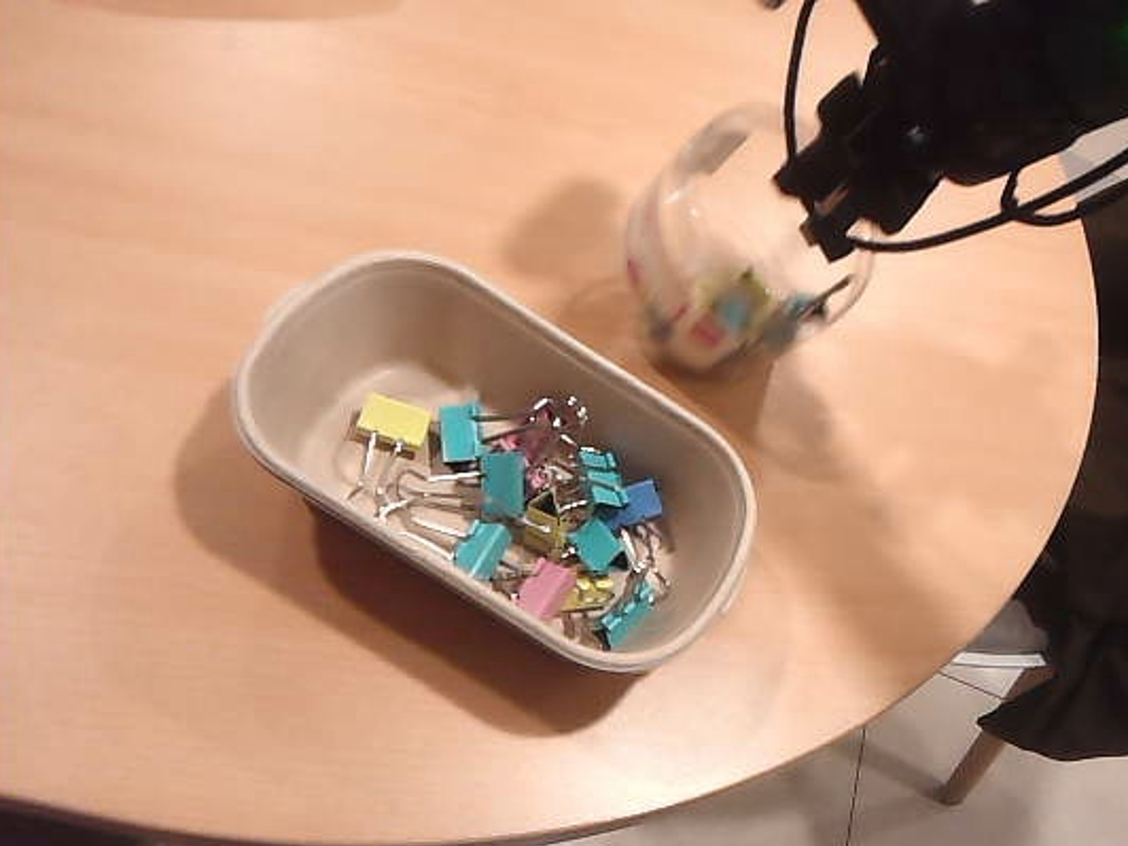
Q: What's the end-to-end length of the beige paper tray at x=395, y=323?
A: 18.9 centimetres
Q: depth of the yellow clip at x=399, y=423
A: 37.7 centimetres
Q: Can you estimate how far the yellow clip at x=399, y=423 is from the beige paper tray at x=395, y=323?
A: 4.0 centimetres
